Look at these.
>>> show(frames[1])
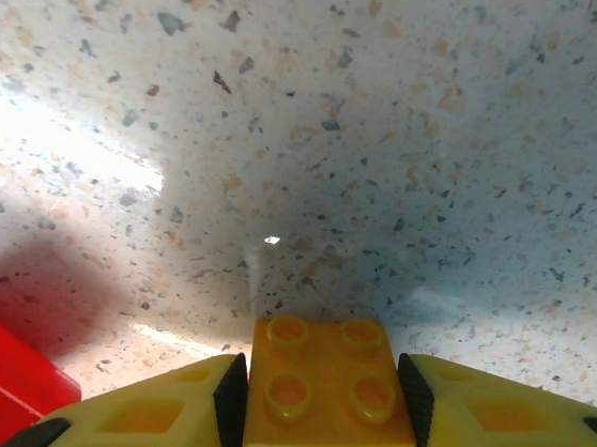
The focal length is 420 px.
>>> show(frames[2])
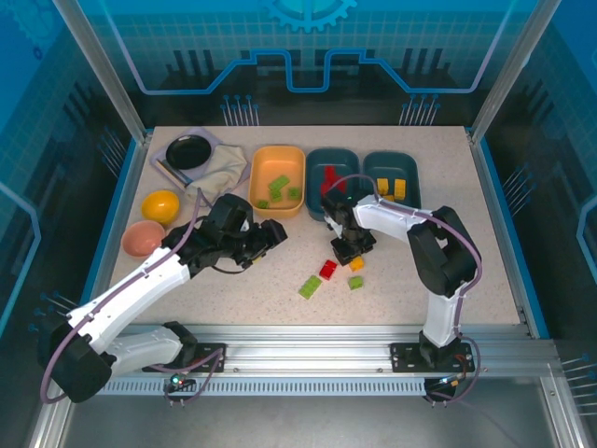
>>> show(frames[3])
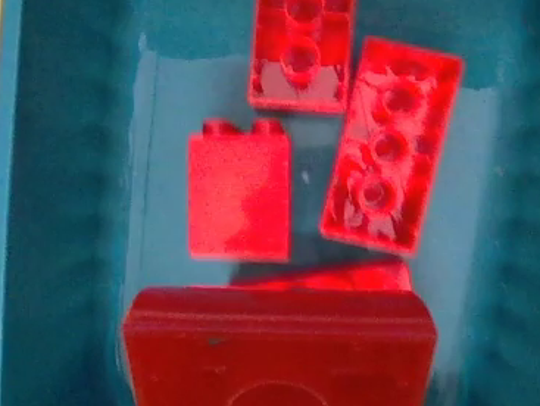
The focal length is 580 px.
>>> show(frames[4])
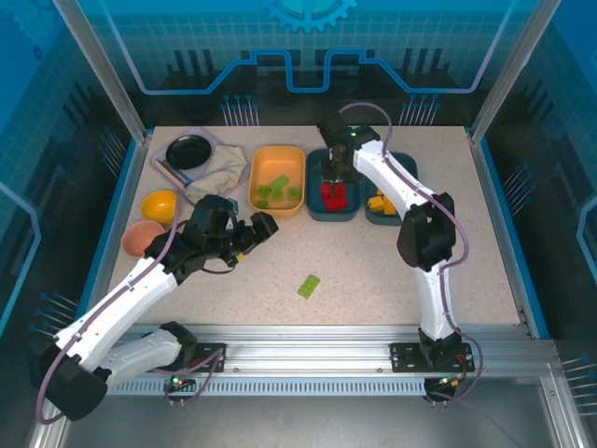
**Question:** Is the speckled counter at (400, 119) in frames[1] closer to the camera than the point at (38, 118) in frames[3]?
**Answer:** yes

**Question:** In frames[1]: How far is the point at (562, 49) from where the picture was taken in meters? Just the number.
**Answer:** 0.071

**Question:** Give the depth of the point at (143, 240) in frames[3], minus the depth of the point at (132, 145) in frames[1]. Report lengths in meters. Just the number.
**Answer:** 0.135

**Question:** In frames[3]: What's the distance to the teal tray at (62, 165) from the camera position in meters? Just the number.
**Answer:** 0.173

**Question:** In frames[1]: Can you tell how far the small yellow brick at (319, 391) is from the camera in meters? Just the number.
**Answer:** 0.081

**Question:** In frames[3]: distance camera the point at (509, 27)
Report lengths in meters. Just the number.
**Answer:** 0.203

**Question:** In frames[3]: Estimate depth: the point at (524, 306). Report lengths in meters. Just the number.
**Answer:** 0.186

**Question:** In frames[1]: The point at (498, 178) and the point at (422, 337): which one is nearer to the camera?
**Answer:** point at (498, 178)

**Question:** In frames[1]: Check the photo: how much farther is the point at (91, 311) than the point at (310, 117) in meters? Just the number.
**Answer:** 0.022

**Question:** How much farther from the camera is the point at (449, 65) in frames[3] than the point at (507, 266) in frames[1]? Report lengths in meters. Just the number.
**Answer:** 0.090

